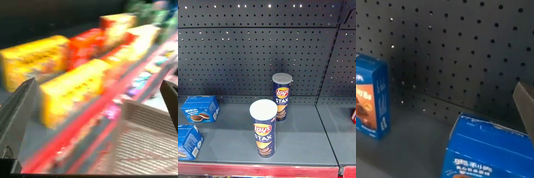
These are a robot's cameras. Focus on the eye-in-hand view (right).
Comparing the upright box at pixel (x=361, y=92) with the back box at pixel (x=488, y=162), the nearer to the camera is the back box.
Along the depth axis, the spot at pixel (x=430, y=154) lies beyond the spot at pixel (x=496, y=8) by 7.1 centimeters.
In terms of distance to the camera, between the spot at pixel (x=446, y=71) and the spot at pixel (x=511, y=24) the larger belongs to the spot at pixel (x=446, y=71).
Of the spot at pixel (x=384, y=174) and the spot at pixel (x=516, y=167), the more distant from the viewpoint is the spot at pixel (x=384, y=174).
